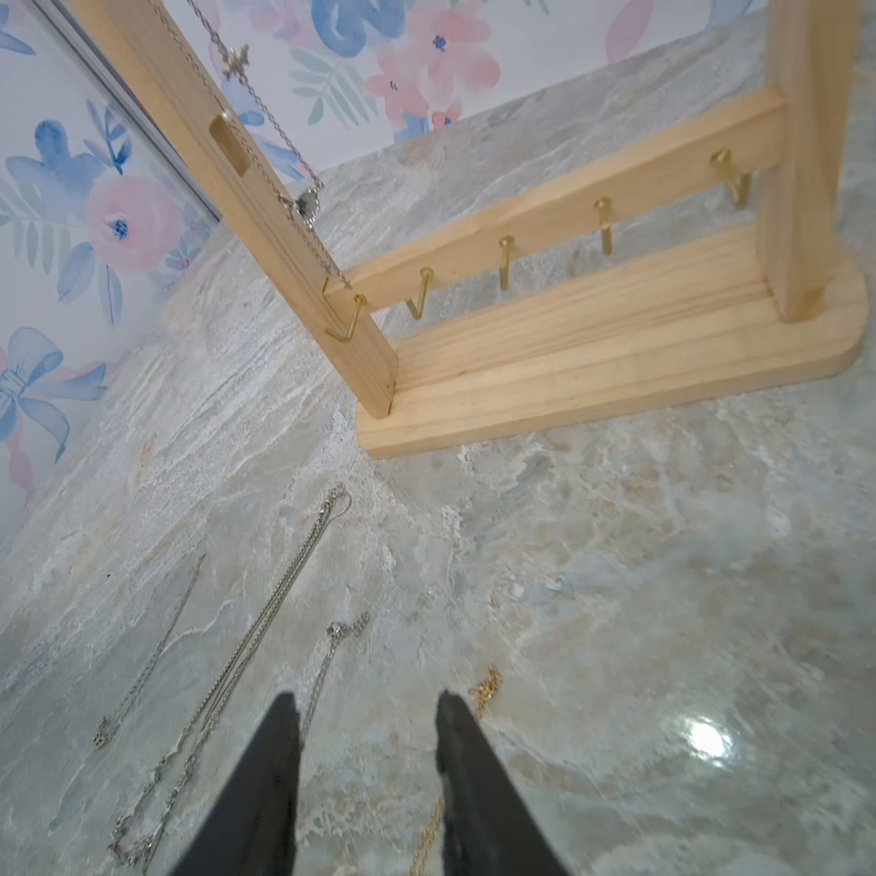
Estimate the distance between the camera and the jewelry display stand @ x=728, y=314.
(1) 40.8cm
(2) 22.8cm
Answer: (2) 22.8cm
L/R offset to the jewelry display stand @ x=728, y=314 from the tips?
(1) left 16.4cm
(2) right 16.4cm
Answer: (2) right 16.4cm
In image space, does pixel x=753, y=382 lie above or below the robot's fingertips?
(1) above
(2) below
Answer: (1) above
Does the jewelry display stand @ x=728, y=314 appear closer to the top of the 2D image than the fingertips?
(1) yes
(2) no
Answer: (1) yes
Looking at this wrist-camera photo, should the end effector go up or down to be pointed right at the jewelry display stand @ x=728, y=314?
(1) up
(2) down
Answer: (1) up
